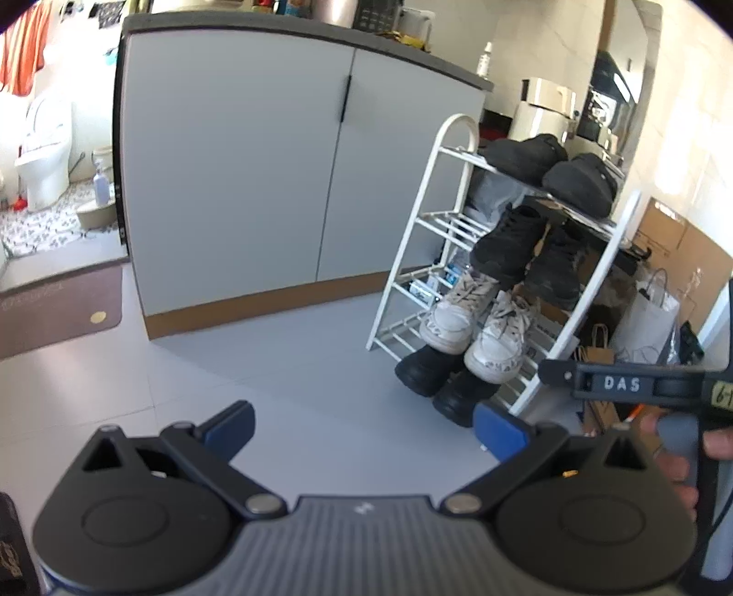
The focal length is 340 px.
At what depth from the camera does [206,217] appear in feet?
2.168

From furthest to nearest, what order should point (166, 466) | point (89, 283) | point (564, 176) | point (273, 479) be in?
point (89, 283) > point (273, 479) > point (564, 176) > point (166, 466)

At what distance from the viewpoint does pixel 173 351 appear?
0.761 m

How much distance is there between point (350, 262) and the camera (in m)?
0.986

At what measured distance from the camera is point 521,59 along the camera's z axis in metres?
1.125

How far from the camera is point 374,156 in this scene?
2.607 ft

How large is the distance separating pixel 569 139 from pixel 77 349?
1920 millimetres

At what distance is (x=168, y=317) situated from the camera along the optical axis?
757mm

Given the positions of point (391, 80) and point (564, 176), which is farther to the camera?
point (391, 80)

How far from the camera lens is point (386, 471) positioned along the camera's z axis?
0.633 m

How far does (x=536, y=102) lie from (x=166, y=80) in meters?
1.101

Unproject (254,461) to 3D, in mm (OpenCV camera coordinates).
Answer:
(-211, 267, 593)

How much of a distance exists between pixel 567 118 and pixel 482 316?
89.5 cm

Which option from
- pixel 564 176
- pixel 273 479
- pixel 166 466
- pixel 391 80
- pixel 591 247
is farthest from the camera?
pixel 591 247

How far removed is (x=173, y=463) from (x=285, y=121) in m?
0.724

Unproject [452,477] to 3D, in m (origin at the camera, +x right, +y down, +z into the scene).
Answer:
(0.188, 0.324, 0.646)

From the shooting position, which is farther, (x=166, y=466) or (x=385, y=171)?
(x=385, y=171)

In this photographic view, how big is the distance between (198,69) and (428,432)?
35.46 inches

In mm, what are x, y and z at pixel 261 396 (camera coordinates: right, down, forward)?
(-229, 163, 720)

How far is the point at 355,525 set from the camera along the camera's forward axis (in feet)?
0.175

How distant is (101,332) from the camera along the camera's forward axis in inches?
29.14

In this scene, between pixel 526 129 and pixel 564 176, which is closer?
pixel 564 176

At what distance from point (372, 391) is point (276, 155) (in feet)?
1.925
